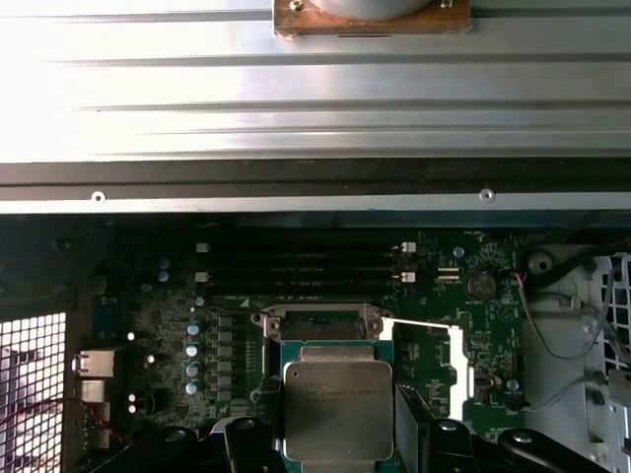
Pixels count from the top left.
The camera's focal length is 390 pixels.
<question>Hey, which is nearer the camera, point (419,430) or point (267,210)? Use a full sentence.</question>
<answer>The nearer to the camera, of point (419,430) and point (267,210), is point (419,430).</answer>
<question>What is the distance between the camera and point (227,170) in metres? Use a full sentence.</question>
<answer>Along the camera's viewing axis, point (227,170) is 0.137 meters out.</answer>
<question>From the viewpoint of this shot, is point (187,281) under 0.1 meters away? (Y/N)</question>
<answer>N</answer>
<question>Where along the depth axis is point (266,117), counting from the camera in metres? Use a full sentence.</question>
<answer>Seen from the camera, point (266,117) lies at a depth of 0.316 meters.</answer>
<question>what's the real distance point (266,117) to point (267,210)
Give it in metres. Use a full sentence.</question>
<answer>The straight-line distance between point (266,117) and point (267,210) is 0.201 meters.</answer>
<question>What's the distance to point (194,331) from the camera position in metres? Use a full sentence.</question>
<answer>From the look of it, point (194,331) is 0.273 meters from the camera.</answer>
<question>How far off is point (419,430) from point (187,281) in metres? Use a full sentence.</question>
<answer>The estimated distance from point (419,430) to point (187,281) is 0.215 meters.</answer>
